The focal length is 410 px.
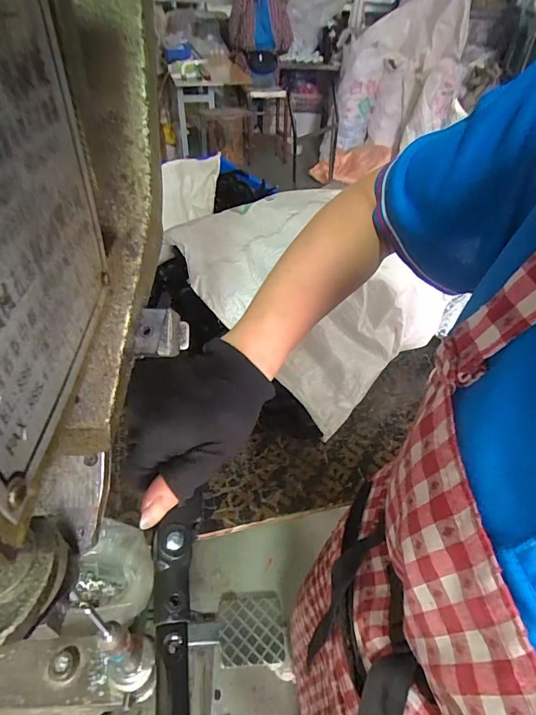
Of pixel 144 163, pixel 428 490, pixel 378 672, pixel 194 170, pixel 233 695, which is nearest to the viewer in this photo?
pixel 144 163

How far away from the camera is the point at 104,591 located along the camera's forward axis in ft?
1.421

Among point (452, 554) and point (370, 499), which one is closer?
point (452, 554)

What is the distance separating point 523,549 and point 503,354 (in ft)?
0.263

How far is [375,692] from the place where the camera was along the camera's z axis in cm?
28.5

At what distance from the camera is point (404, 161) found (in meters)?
0.321

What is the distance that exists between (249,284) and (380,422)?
0.301 m

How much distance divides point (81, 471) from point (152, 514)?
0.219 feet

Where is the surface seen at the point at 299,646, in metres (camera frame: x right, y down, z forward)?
(0.052, 0.481, 0.675)

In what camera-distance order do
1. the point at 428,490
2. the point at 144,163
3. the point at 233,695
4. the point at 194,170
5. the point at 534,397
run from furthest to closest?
the point at 194,170 > the point at 233,695 > the point at 428,490 > the point at 534,397 > the point at 144,163

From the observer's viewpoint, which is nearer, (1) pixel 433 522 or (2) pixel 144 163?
(2) pixel 144 163

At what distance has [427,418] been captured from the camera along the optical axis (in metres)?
0.206

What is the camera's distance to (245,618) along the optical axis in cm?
95.7

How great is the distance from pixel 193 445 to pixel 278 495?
0.334 metres

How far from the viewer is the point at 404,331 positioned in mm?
650

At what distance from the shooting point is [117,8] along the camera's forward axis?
13.4 cm

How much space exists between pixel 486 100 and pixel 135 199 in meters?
0.236

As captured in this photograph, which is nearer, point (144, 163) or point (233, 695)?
point (144, 163)

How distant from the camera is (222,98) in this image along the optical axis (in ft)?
7.879

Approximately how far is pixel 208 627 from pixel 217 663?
13.6 centimetres

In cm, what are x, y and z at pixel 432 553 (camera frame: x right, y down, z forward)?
(7.4, 8.9, 18.4)

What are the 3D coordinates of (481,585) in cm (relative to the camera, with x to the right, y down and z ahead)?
(8.4, 8.9, 15.9)

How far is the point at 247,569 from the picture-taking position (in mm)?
1174
